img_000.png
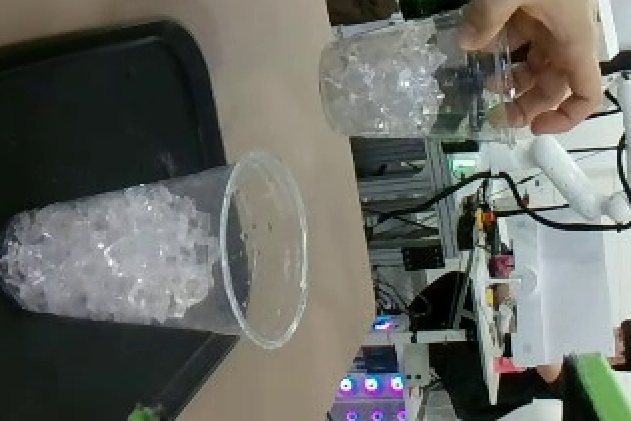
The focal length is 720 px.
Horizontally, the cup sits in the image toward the left.
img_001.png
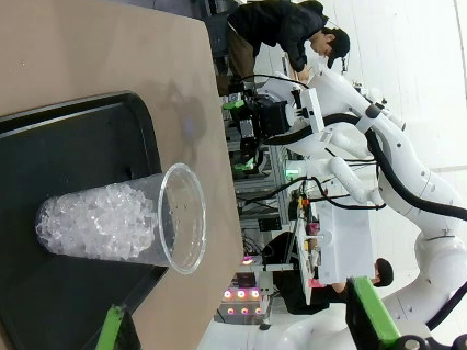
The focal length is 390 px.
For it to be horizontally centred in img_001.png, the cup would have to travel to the right.
